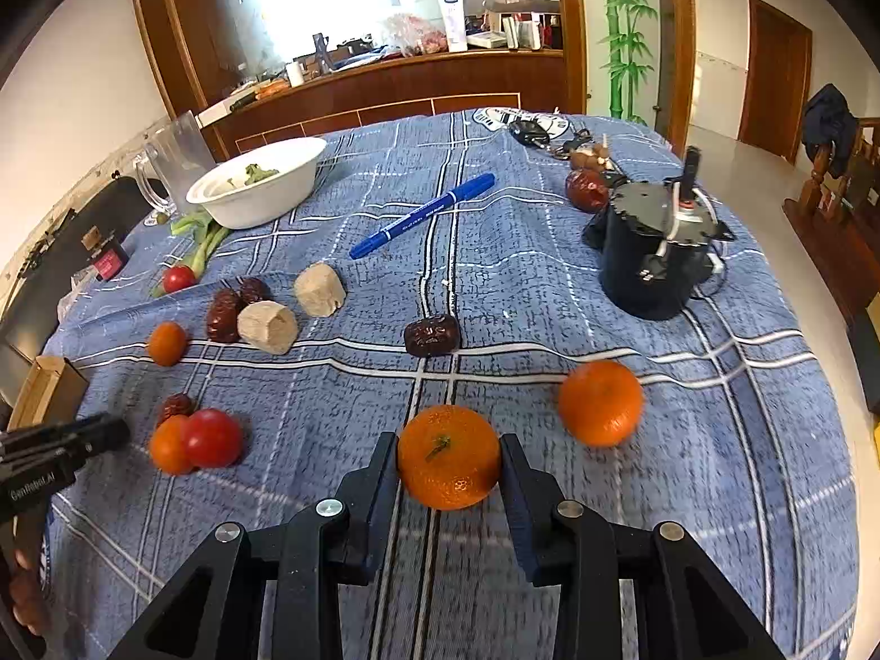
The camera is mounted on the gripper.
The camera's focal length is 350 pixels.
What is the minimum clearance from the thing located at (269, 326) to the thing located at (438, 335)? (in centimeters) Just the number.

6.7

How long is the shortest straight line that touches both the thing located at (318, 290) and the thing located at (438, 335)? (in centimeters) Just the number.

5.6

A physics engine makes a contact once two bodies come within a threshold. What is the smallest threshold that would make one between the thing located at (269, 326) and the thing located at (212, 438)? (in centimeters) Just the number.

4.5

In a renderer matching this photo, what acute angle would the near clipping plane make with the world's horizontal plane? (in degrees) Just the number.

41

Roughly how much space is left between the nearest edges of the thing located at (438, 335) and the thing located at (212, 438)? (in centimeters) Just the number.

9.0

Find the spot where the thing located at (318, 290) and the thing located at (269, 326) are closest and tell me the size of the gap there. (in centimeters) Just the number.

1.0

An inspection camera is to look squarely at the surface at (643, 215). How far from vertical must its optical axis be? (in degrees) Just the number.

7

